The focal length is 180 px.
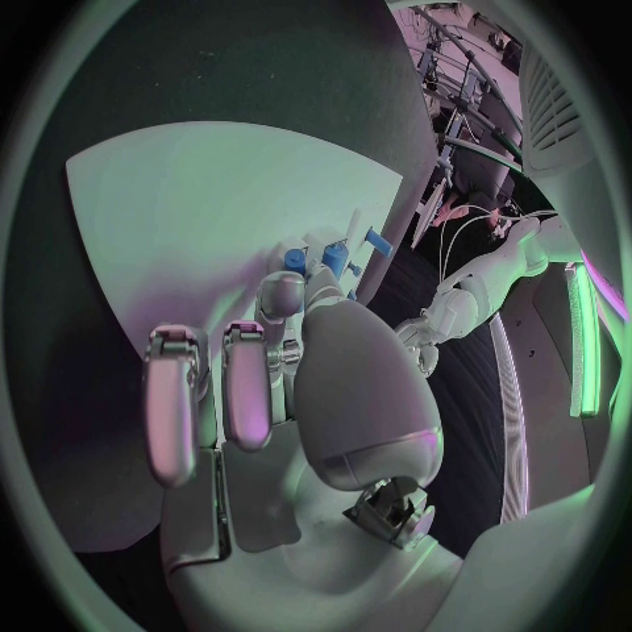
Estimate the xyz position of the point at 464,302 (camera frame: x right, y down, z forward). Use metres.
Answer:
(0.310, -0.021, 0.278)

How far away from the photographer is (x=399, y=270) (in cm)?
189.5

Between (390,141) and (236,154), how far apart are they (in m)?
0.198

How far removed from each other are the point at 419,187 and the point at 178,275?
59.8cm

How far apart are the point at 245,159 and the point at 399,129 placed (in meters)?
0.217

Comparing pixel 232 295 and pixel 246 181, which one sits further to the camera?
pixel 232 295

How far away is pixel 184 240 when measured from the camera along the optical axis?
2.76 inches

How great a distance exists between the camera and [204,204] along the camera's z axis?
7.0 cm

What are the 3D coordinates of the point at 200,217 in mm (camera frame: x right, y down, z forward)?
(-54, -38, 71)

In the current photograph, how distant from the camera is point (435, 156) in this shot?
39.0 cm

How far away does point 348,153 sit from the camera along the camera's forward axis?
126 mm

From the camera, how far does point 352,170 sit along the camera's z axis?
0.144m

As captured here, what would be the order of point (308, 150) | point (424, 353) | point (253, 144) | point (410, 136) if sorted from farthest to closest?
point (424, 353) → point (410, 136) → point (308, 150) → point (253, 144)

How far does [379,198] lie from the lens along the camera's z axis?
227 mm

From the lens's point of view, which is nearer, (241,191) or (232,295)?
(241,191)

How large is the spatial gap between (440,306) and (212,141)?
0.413 meters

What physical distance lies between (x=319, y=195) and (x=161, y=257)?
11.6 cm

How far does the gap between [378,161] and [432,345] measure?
327mm

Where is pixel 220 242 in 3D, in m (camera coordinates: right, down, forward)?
(-0.050, -0.032, 0.087)

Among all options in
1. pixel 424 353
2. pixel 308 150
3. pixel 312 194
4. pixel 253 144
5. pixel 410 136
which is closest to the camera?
pixel 253 144

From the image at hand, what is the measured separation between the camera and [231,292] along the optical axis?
112mm

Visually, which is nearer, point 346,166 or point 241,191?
point 241,191

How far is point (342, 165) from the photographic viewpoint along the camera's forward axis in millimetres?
130
